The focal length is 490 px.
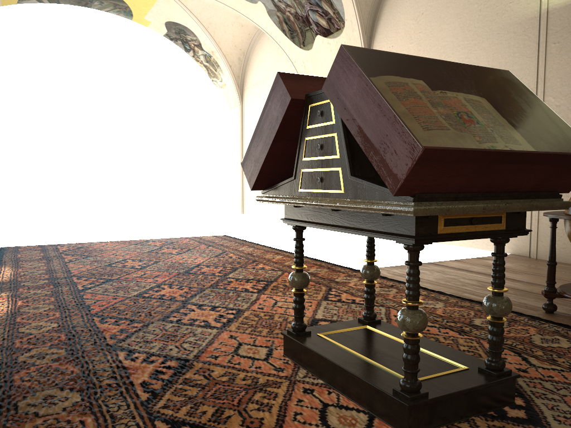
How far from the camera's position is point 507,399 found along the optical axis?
2789 mm

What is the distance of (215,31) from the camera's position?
17.1 m

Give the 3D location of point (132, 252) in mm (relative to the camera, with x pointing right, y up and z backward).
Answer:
(-2711, -513, -8788)

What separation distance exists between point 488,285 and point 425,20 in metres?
6.61

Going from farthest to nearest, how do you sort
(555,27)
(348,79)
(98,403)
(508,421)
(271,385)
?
(555,27)
(271,385)
(98,403)
(508,421)
(348,79)

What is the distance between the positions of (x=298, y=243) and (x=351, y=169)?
1.01 m

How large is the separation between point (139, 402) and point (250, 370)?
0.77 m

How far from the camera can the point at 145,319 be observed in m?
4.55

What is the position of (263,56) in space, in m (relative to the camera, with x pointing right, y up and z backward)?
(-0.77, 5.88, -17.31)

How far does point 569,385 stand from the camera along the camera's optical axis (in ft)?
10.1

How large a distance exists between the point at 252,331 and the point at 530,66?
7041 mm

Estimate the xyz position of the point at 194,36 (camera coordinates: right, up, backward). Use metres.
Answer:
(-3.26, 6.75, -17.80)

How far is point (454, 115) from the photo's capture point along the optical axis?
2.31m

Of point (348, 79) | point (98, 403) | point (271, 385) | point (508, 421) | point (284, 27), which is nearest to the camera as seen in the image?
point (348, 79)

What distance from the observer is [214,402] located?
284 cm

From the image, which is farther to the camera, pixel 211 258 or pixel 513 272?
pixel 211 258

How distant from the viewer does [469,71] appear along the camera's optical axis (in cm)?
279

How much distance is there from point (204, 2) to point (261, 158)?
14.3 metres

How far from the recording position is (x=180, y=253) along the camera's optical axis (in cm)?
870

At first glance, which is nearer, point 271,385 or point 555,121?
point 555,121

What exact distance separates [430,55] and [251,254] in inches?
225

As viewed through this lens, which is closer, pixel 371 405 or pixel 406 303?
pixel 406 303

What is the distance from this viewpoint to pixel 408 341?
8.15ft
